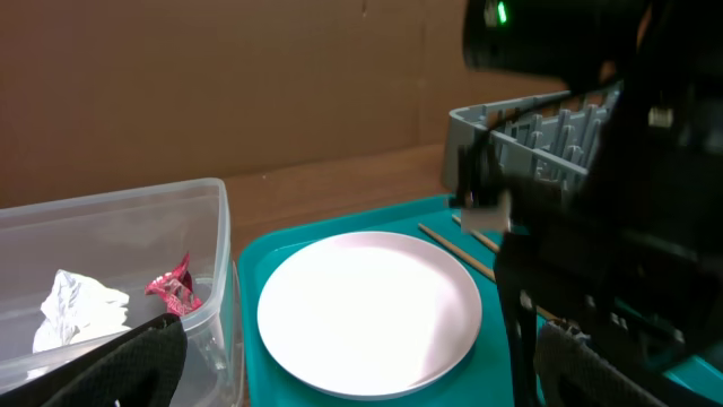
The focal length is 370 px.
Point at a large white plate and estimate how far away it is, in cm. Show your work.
Location: (369, 303)
Endpoints: (258, 315), (480, 315)
Apparent span = 480 - 258 = 222 px
Real span ≈ 17.8 cm
Distance = focal length × real span / apparent span = 370 × 17.8 / 222 = 29.7 cm
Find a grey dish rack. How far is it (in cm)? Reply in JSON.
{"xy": [558, 143], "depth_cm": 56.9}
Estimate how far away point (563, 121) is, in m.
0.567
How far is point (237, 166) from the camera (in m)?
0.589
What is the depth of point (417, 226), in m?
0.433
